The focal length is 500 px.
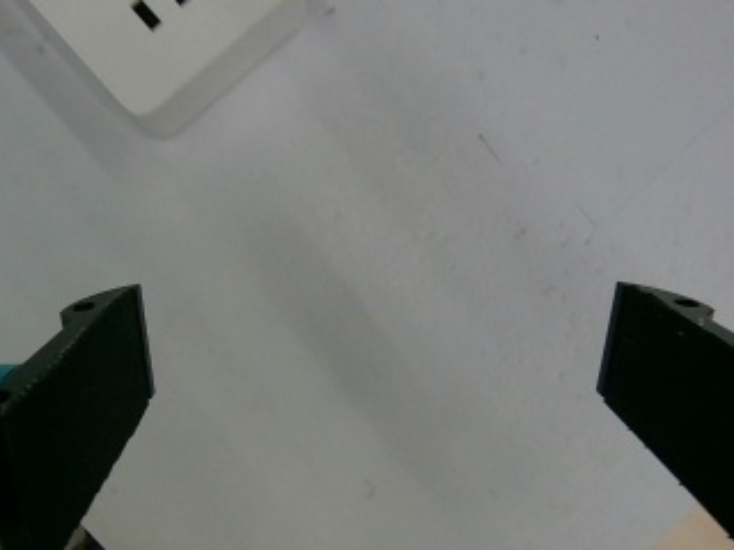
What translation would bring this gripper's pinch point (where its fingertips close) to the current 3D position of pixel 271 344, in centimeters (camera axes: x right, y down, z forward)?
(-3.9, 2.3, 9.6)

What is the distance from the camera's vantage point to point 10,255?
195 mm

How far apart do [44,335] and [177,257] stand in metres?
0.065

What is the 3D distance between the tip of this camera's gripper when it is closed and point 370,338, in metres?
0.103

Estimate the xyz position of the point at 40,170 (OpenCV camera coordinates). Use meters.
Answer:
(-0.137, -0.044, 0.197)

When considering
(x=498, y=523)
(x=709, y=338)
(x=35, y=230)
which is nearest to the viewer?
(x=709, y=338)

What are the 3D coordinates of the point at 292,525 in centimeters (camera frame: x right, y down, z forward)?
(-3.2, 10.7, 20.9)

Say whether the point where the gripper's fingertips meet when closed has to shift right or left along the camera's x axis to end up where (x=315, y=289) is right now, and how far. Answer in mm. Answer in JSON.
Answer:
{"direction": "left", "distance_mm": 20}

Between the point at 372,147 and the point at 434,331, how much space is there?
0.083m

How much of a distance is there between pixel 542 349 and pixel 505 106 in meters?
0.106

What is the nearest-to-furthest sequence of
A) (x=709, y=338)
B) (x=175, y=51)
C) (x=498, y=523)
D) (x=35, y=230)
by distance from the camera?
(x=709, y=338), (x=175, y=51), (x=35, y=230), (x=498, y=523)

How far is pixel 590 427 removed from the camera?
8.86 inches

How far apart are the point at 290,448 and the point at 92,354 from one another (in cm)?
14.6

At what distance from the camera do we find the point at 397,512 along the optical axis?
0.214m

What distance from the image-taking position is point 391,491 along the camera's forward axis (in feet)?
0.702

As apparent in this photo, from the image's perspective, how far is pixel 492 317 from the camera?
0.220 metres

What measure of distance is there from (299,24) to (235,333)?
132 millimetres

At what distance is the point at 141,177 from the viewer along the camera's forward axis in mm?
202

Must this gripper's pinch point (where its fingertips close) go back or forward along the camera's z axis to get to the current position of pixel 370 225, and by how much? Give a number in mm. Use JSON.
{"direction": "forward", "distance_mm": 101}

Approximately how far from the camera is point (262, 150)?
0.684 ft

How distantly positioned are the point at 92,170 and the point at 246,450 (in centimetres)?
13.5

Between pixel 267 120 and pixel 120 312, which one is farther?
pixel 267 120

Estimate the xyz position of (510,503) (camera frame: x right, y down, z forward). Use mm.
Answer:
(61, 98, 220)

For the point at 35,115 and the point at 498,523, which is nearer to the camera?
the point at 35,115

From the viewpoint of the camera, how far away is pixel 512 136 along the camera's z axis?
22.2 centimetres

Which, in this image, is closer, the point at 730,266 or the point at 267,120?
the point at 267,120

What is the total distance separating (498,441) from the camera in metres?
0.220
